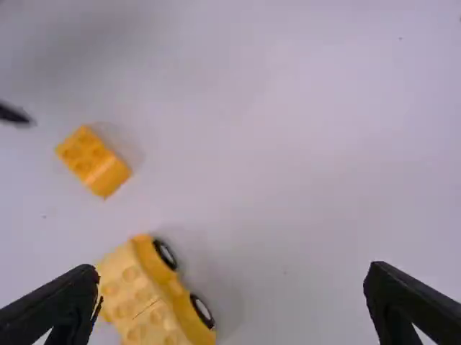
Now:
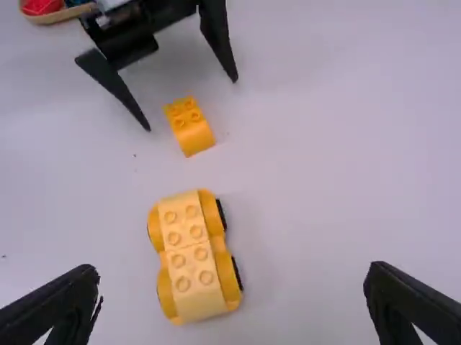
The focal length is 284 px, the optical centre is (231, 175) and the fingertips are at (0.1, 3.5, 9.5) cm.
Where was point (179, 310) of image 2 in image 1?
out of view
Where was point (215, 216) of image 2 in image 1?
[159, 262]
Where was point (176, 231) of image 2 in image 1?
[121, 303]
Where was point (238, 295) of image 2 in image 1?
[209, 337]
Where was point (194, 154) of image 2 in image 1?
[110, 195]
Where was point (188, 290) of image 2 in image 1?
out of view
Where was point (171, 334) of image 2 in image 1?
out of view
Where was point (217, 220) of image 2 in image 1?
[162, 266]
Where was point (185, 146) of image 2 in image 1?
[97, 189]
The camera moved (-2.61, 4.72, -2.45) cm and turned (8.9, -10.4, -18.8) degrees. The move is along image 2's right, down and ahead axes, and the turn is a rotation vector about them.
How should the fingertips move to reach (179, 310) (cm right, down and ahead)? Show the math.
Same point in image 1: out of view, so can't triangulate
Depth by eye ≈ 18.6 cm
Right of the camera = (x - centre x) · depth / focal length = (179 - 231) · 18.6 / 284 = -3.4 cm
Down from the camera = (y - centre y) · depth / focal length = (310 - 175) · 18.6 / 284 = 8.8 cm
Offset = (right, down, depth) - fingertips = (-3.4, 8.8, 18.6) - (0.1, 3.5, 9.5) = (-3.5, 5.3, 9.1) cm
Between the fingers? no
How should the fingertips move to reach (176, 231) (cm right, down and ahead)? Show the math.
Same point in image 1: (121, 303)
Lens distortion: small
Without the rotation = (121, 303) rotated by (-8.9, 10.4, 18.8) degrees = (128, 313)
Disparity in y = 313 - 231 = 82 px
Pixels from centre = 313 - 175 = 138 px
Depth = (focal length · move down - pixels from centre · move ahead) / disparity = (284 · 4.72 - 138 · (-2.45)) / 82 = (1340.48 - (-338.1)) / 82 = 1678.58 / 82 = 20.5 cm
Right of the camera = (x - centre x) · depth / focal length = (176 - 231) · 20.5 / 284 = -4.0 cm
Down from the camera = (y - centre y) · depth / focal length = (231 - 175) · 20.5 / 284 = 4.0 cm
Offset = (right, down, depth) - fingertips = (-4.0, 4.0, 20.5) - (0.1, 3.5, 9.5) = (-4.1, 0.5, 11.0) cm
Between the fingers? no
